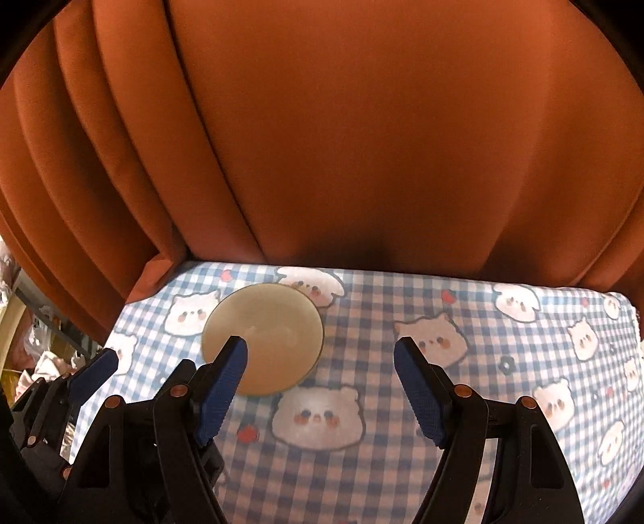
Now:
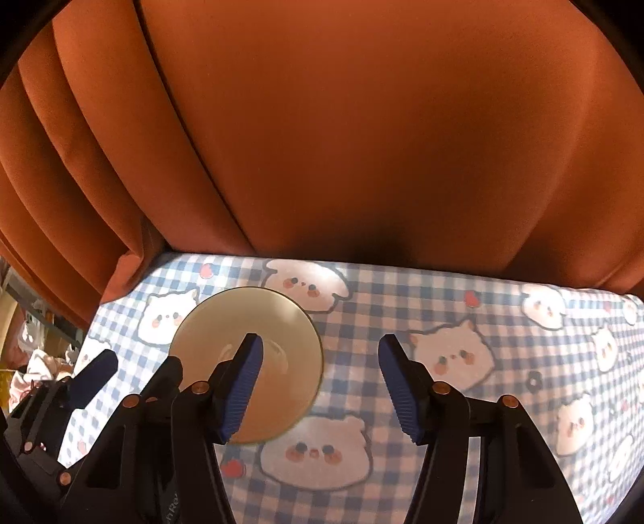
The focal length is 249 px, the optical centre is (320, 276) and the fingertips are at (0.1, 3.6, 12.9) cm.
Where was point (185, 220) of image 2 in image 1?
[211, 232]
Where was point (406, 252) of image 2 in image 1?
[391, 259]
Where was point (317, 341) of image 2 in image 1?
[320, 325]
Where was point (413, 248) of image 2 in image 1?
[396, 255]
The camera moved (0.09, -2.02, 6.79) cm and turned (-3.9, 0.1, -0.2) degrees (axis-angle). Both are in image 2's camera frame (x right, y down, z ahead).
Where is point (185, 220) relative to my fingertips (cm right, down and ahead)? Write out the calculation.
Match in image 1: (211, 232)
Lens distortion: too large to triangulate
Depth by eye ≈ 25.2 cm
Right of the camera ≈ -15.6 cm
Down from the camera ≈ -6.5 cm
Offset = (right, down, depth) - fingertips = (-15.6, -6.5, 25.2) - (0.1, 3.6, 12.9) = (-15.7, -10.1, 12.3) cm
Is that point where the fingertips would close? no
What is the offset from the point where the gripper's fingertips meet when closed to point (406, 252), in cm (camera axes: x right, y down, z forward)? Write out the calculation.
Match in image 1: (391, 259)
Lens distortion: too large to triangulate
Depth by eye ≈ 27.7 cm
Right of the camera ≈ 10.0 cm
Down from the camera ≈ -2.8 cm
Offset = (right, down, depth) - fingertips = (10.0, -2.8, 27.7) - (0.1, 3.6, 12.9) = (9.9, -6.4, 14.8) cm
Is that point where the fingertips would close? no
